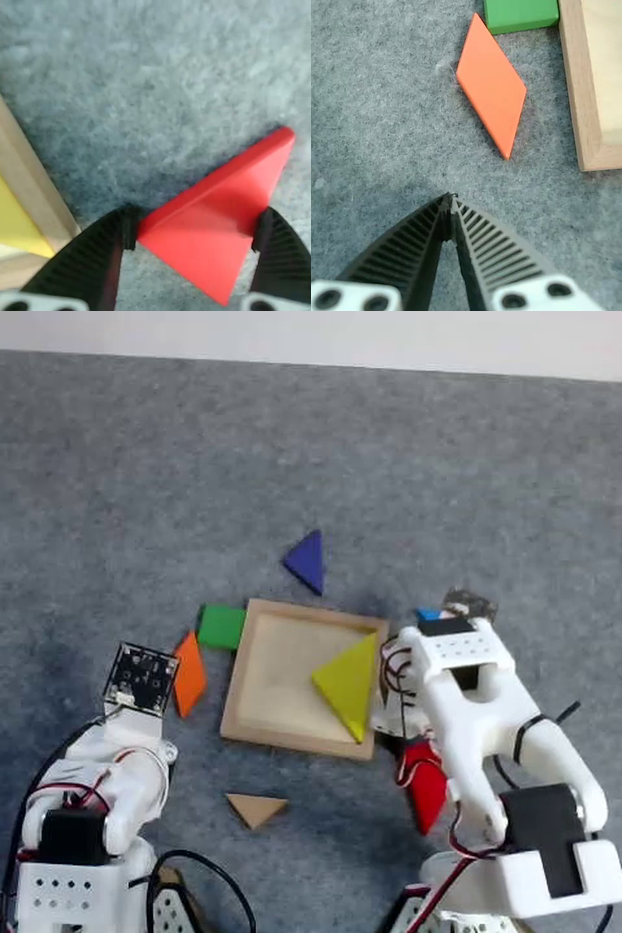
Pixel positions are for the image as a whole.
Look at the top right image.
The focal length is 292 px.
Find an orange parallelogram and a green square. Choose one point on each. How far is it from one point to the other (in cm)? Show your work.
Orange parallelogram: pixel (492, 83), depth ≈ 13.6 cm
Green square: pixel (521, 13), depth ≈ 14.2 cm
Offset across the image ≈ 3.8 cm
Depth offset = 14.2 - 13.6 = 0.6 cm
Distance = √(offset across the image² + depth offset²) = √(3.8² + 0.6²) = 3.8 cm
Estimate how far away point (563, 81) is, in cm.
14.1
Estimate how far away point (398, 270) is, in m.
0.083
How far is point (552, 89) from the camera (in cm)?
14.1
